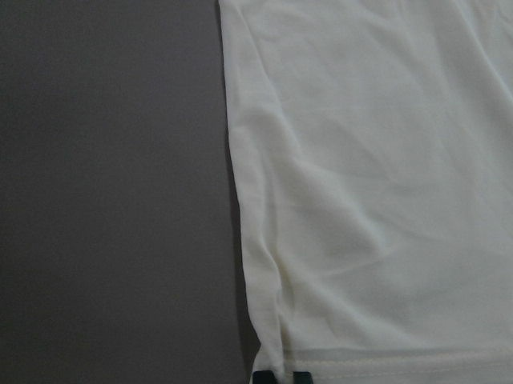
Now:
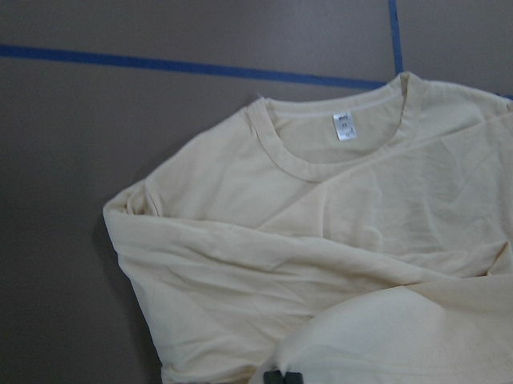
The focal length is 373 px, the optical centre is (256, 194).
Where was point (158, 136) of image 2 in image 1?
out of view
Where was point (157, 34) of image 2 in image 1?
out of view
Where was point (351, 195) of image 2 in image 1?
out of view
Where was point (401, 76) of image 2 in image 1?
out of view
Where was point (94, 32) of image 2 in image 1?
out of view
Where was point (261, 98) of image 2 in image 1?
out of view
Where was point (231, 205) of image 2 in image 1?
out of view
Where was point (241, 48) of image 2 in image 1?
out of view
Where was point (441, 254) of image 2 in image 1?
out of view
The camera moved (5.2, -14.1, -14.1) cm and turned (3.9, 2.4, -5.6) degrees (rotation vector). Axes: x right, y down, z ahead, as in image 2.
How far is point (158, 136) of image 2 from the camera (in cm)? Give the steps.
Match in image 1: out of view, so can't triangulate
Depth by eye ≈ 33.3 cm
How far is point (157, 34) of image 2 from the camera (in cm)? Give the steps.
Match in image 1: out of view, so can't triangulate
Depth by eye ≈ 34.5 cm
